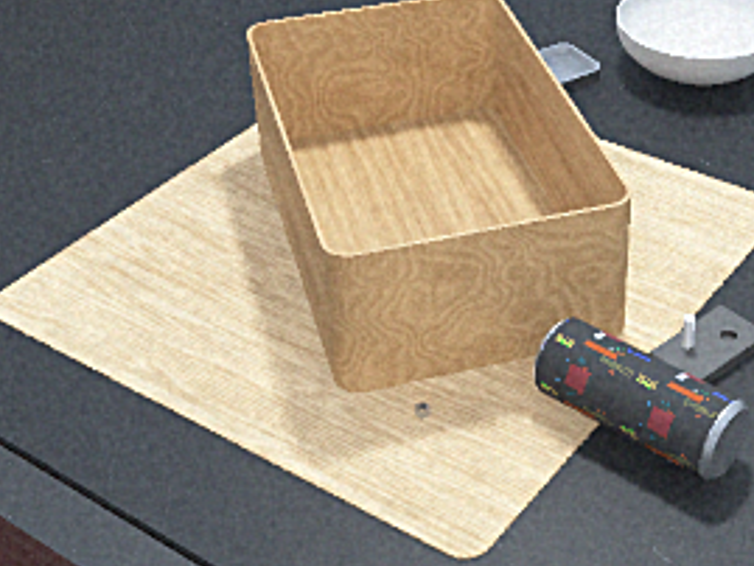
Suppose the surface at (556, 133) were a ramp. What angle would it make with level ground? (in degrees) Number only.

90

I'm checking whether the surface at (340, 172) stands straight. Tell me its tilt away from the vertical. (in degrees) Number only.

90

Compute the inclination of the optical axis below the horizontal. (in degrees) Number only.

38

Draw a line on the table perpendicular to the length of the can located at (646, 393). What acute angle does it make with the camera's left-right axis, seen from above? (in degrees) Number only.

44

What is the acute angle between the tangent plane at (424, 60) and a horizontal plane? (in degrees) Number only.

90

